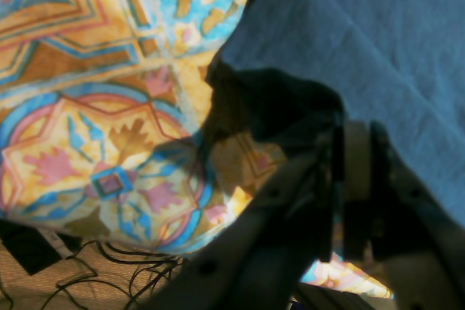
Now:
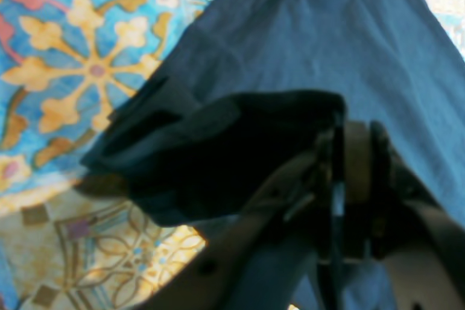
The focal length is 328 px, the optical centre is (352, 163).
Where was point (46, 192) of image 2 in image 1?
[212, 55]
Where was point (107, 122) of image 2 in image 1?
out of view
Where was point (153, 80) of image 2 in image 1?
out of view
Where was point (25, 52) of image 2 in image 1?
out of view
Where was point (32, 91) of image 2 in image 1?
out of view
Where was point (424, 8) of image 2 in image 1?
out of view
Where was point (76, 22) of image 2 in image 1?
out of view
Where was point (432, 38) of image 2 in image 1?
out of view
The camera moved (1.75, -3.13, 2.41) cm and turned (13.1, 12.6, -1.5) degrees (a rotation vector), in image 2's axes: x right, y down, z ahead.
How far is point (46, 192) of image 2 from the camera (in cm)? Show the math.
In image 1: (212, 55)
Lens distortion: small
Corrected for the turn = (212, 55) rotated by (-13.1, -12.6, 1.5) degrees = (129, 121)
Parallax in x = 129 - 46 = 83 px
Pixels from centre = 129 - 352 = -223 px
Depth = (focal length * move right - pixels from centre * move ahead) / parallax = (328 * 1.75 - (-223) * 2.41) / 83 = (574 - (-537.43)) / 83 = 1111.43 / 83 = 13.4 cm
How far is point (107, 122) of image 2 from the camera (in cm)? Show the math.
In image 1: out of view, so can't triangulate
Estimated depth: about 14.4 cm
